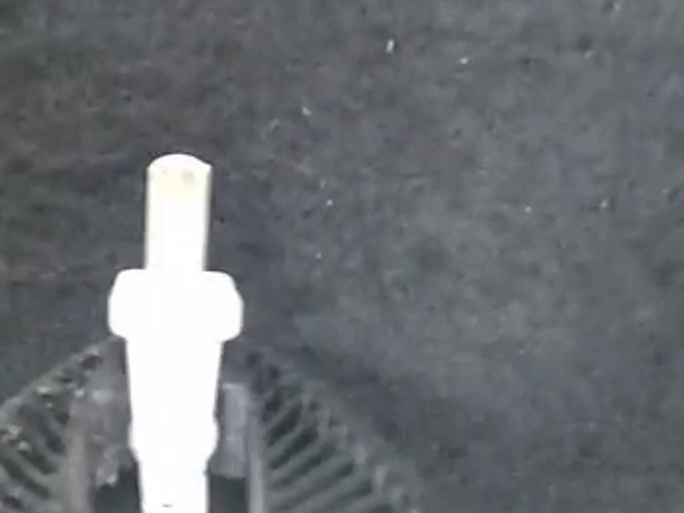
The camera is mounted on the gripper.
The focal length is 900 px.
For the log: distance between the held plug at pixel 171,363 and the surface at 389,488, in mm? Approximately 28 mm.
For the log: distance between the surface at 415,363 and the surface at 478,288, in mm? Approximately 13 mm.
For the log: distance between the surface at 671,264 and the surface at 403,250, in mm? Approximately 36 mm.
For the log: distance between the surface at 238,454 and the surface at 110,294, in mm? Approximately 28 mm.
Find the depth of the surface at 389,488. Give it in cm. I'd say 9 cm.
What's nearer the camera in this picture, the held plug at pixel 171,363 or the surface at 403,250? The held plug at pixel 171,363 is closest.
